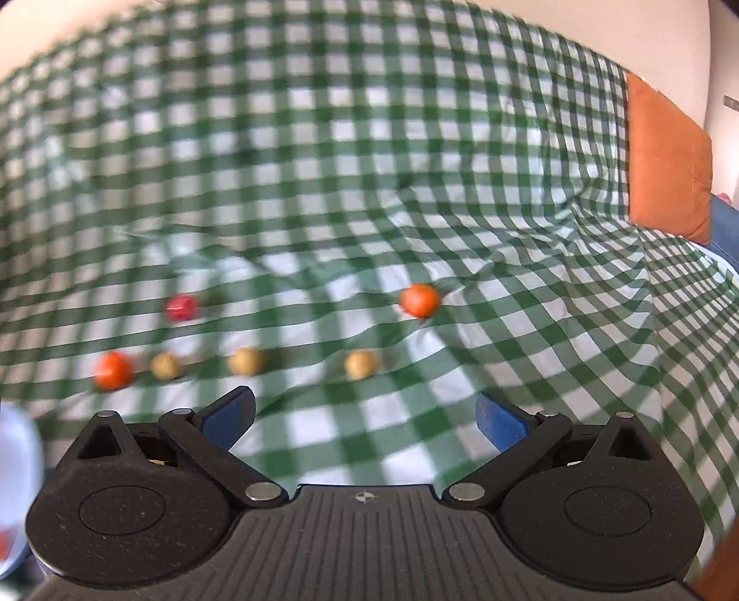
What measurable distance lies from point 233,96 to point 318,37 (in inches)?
6.42

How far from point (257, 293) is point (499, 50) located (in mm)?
598

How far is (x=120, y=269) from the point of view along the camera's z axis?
0.382 metres

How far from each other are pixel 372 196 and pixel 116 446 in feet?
1.616

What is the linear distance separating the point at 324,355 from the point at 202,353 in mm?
121

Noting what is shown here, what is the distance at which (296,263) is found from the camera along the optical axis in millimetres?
403

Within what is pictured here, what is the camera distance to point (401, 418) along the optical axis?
26.4cm

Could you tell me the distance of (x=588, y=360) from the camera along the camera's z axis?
303mm

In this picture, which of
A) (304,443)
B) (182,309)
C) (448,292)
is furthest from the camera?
(448,292)

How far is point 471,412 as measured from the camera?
25.7cm

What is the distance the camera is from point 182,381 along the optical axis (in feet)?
0.919

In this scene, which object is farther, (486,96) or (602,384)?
(486,96)

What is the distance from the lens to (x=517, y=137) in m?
0.535

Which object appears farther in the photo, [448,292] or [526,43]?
[526,43]

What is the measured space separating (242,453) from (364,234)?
0.324m

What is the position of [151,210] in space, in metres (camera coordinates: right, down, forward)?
(-0.316, -0.146, 0.416)

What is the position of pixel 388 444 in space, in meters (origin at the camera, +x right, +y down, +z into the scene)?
(0.015, 0.101, 0.247)

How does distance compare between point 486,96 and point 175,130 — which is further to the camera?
point 486,96

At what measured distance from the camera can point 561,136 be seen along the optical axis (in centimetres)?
55.6

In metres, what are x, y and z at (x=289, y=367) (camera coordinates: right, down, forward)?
(-0.071, 0.052, 0.303)

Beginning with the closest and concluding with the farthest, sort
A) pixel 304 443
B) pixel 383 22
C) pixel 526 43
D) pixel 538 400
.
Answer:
pixel 304 443 < pixel 538 400 < pixel 383 22 < pixel 526 43

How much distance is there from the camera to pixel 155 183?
41.6 cm

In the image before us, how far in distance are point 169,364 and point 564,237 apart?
0.594m
